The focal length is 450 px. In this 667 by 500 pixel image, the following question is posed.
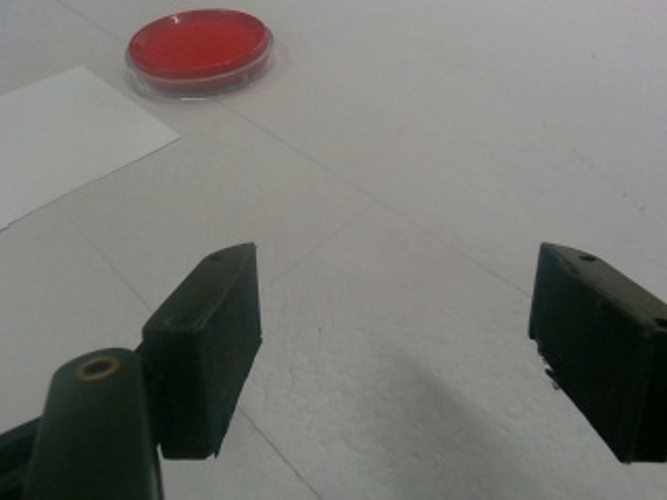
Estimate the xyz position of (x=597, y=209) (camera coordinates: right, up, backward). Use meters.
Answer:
(0.106, 0.016, -0.177)

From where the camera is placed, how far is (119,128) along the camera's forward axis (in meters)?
0.226

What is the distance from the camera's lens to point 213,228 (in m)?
0.179

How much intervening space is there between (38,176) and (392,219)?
156 mm

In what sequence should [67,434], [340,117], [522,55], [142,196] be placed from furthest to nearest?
[522,55]
[340,117]
[142,196]
[67,434]

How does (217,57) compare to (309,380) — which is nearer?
(309,380)

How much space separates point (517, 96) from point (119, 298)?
0.683 feet

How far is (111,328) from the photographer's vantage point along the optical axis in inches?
5.97

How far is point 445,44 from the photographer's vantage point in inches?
10.65

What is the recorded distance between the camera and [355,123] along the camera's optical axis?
8.67 inches

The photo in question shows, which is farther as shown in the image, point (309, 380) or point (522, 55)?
point (522, 55)

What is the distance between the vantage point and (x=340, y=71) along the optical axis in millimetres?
254

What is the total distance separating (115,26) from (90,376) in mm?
307

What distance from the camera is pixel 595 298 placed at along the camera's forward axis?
7.5 centimetres

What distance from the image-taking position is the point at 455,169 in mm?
196

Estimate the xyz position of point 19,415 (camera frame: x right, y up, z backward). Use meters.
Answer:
(-0.090, -0.048, -0.134)

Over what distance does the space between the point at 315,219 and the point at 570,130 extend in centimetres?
13.2

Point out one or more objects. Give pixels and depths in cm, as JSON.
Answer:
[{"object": "red dish", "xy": [201, 51], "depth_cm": 24.8}, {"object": "paper", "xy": [9, 146], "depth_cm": 22.0}]
